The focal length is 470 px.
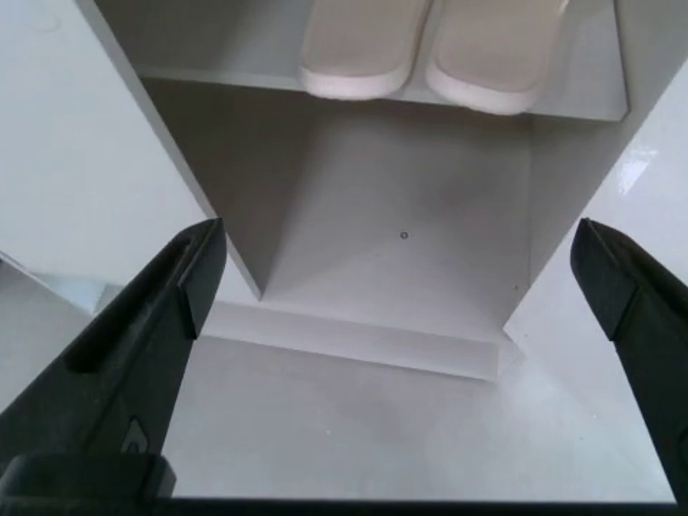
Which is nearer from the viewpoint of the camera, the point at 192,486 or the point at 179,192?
the point at 179,192

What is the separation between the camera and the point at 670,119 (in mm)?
211

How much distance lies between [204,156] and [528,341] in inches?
17.43

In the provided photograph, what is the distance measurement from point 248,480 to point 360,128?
46.4 cm

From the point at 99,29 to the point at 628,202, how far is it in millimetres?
298

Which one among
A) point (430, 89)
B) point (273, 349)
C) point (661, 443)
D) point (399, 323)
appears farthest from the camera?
point (273, 349)

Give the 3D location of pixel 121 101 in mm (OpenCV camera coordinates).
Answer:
(-128, -91, 277)

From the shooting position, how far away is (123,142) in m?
0.31

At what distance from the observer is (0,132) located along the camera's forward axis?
325 mm

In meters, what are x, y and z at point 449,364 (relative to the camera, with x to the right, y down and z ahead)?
(0.135, 0.135, 0.589)

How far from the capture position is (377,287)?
0.50m

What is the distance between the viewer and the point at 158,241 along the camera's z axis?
426 mm

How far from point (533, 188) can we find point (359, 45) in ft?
0.92

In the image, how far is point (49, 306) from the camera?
736 millimetres

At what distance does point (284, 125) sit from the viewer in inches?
24.13

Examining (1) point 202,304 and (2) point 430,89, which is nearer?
(1) point 202,304

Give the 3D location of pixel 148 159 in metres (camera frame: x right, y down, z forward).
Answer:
(-0.131, -0.066, 0.322)

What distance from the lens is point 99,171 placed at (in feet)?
1.13

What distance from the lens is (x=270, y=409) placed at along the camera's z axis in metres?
0.62

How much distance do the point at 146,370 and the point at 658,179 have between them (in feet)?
0.85

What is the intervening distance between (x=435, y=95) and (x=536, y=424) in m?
0.45

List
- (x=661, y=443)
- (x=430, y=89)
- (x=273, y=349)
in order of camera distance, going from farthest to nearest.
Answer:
(x=273, y=349), (x=430, y=89), (x=661, y=443)

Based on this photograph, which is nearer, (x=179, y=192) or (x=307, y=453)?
(x=179, y=192)
